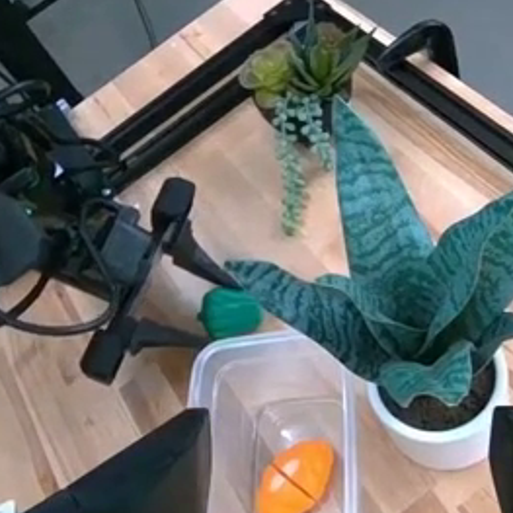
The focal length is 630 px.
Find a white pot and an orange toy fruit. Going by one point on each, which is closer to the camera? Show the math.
White pot: pixel (449, 449), depth ≈ 42.5 cm
Orange toy fruit: pixel (293, 478), depth ≈ 47.0 cm
Depths: 42.5 < 47.0
Answer: white pot
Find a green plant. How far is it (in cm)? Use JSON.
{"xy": [439, 324], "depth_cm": 34.6}
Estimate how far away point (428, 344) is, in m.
0.363
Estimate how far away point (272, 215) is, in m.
0.631
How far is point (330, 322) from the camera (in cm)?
36.8
